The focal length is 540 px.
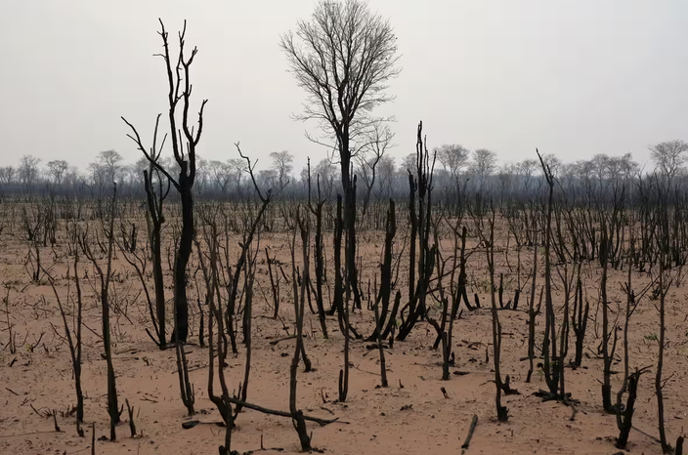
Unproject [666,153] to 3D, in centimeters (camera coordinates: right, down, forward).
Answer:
(3435, -787, 5795)

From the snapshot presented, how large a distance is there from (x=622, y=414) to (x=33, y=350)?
12.8 ft

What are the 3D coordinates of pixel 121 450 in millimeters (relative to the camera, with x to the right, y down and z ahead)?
(-959, 963, 2348)

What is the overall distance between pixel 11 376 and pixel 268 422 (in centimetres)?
189

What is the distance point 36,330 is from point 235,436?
2.99 meters

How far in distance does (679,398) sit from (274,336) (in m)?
2.76

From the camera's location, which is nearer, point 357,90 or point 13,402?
point 13,402

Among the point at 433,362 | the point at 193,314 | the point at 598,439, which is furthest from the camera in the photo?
the point at 193,314

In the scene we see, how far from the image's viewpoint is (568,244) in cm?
1065

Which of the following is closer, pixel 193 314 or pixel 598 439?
pixel 598 439

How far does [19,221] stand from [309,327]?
14.9 metres

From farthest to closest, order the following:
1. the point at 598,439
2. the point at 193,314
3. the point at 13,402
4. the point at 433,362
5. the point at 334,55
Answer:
1. the point at 334,55
2. the point at 193,314
3. the point at 433,362
4. the point at 13,402
5. the point at 598,439

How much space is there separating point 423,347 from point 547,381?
127 centimetres

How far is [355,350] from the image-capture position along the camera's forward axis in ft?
13.0

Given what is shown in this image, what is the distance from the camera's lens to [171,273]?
7430mm

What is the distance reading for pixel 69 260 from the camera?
29.5 ft

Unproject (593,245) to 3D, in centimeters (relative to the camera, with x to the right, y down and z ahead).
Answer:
(345, 25, 750)

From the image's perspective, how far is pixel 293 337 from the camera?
412cm

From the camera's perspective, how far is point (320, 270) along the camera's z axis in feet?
15.6

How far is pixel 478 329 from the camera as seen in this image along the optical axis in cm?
465

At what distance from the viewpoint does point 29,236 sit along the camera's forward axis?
11.0 m

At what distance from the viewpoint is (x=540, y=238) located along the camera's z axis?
1087 cm

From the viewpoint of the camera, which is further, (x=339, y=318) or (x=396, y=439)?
(x=339, y=318)
